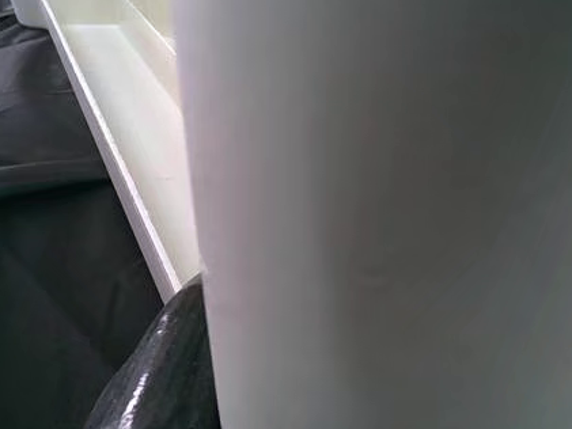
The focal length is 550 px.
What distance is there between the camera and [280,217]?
0.056 metres

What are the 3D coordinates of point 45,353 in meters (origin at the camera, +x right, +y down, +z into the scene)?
(-0.087, 0.050, 0.201)

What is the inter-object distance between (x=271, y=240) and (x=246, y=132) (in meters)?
0.011

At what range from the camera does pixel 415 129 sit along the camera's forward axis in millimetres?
48

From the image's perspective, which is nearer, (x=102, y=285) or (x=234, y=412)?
(x=234, y=412)

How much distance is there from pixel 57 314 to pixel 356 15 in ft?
0.660

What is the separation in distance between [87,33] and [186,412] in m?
0.361

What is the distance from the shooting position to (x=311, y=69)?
4.9 centimetres

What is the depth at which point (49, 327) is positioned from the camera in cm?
21.0

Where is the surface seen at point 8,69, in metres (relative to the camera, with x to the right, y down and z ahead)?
(-0.183, -0.095, 0.370)

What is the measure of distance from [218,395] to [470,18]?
4.6 centimetres

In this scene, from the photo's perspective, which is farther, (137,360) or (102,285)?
(102,285)

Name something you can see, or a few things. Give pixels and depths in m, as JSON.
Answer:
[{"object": "leg", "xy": [416, 170], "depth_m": 0.050}]

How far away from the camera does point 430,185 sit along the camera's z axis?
0.050 meters

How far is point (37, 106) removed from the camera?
327mm

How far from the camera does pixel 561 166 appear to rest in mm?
47

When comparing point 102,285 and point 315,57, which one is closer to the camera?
point 315,57

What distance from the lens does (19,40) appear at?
0.413 m
